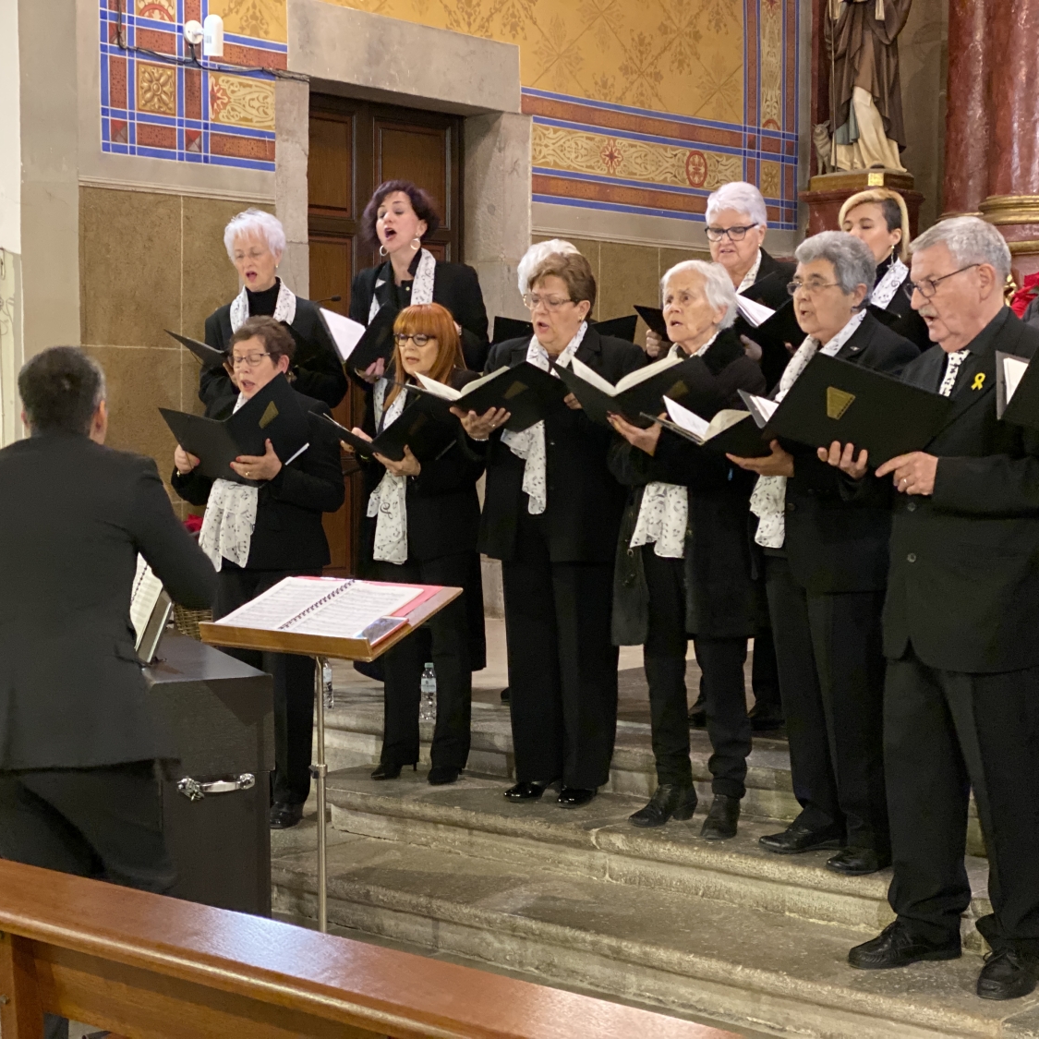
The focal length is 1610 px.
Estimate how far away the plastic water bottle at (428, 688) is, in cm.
606.6
